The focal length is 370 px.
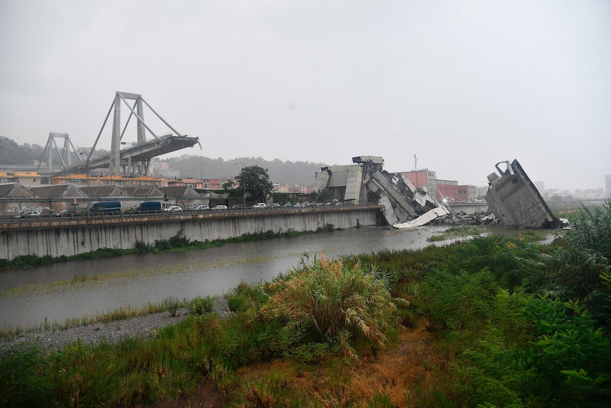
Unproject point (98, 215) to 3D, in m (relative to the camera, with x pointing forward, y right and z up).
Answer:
(30.36, -17.23, -0.94)

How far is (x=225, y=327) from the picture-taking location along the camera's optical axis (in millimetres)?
9398

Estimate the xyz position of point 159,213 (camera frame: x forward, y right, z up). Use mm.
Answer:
(34375, -13773, -867)

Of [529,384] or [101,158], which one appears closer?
[529,384]

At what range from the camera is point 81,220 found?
2842cm

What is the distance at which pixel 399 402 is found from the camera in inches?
218

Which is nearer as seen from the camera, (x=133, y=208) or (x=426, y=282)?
(x=426, y=282)

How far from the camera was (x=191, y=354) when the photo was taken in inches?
306

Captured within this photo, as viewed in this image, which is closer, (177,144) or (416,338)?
(416,338)

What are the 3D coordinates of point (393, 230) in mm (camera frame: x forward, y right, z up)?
(49688, 11907, -3664)

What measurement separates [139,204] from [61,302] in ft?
70.9

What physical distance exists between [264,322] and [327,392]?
358 centimetres

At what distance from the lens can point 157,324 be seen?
12.0 meters

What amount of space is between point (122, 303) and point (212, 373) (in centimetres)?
1106

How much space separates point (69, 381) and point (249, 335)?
3633 millimetres

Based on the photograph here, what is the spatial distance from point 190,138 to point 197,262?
38.0 metres

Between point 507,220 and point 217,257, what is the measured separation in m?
36.0

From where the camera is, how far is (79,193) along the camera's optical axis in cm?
3766

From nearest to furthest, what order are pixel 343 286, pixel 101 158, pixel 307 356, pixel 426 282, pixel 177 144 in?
1. pixel 307 356
2. pixel 343 286
3. pixel 426 282
4. pixel 177 144
5. pixel 101 158

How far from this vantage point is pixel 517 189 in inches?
1633

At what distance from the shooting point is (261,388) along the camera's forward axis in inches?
235

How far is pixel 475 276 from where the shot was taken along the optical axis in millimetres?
10305

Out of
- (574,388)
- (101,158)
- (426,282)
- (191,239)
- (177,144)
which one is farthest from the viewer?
(101,158)
